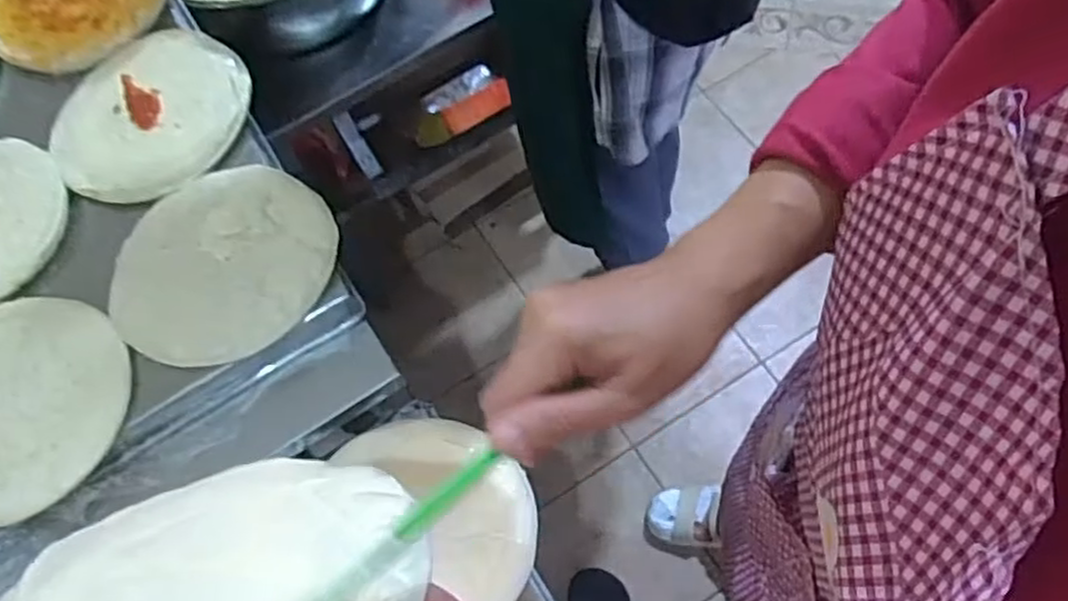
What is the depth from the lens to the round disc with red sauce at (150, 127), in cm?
73.0
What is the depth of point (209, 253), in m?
0.649
